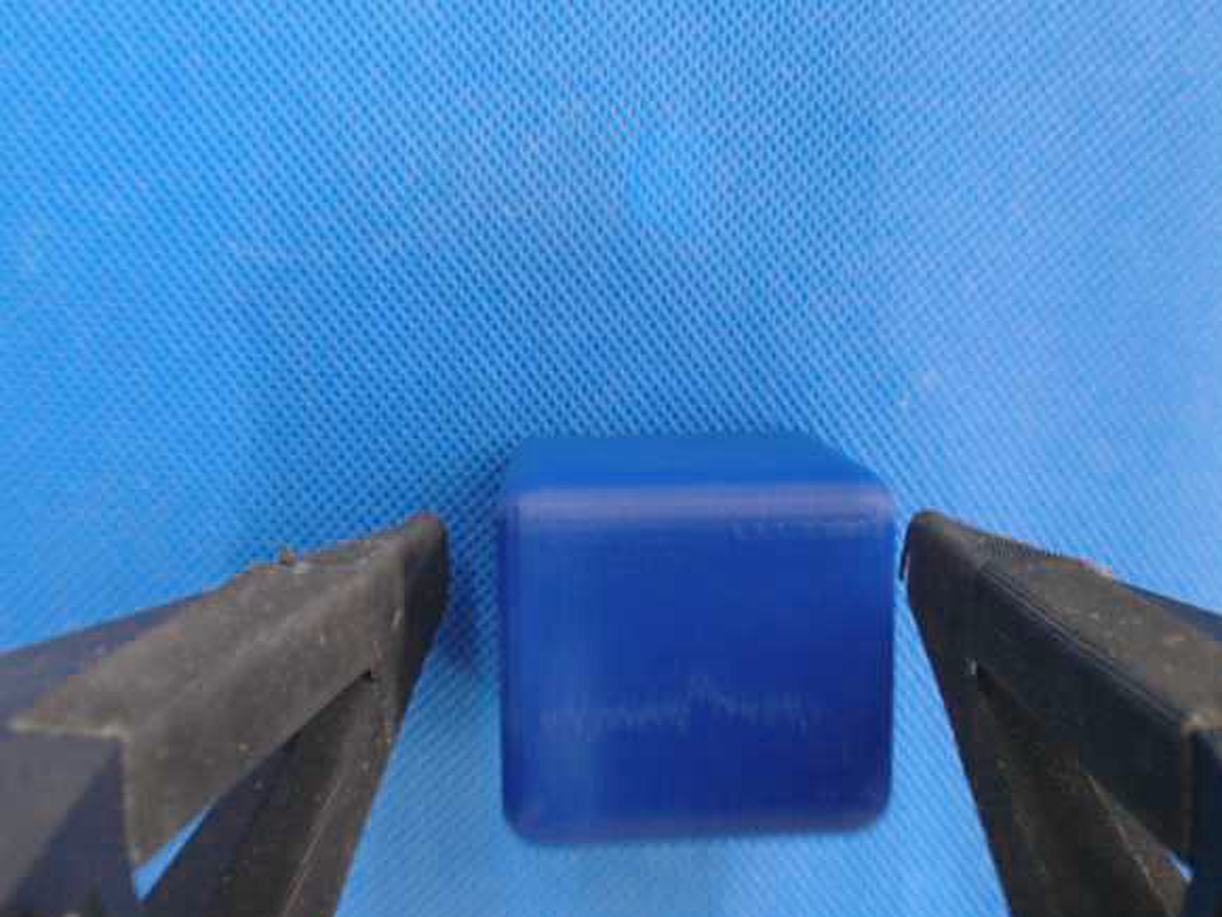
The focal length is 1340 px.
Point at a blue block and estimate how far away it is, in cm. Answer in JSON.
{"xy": [700, 584], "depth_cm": 13.7}
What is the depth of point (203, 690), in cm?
10.5
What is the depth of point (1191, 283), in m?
0.181
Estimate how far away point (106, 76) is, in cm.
16.5
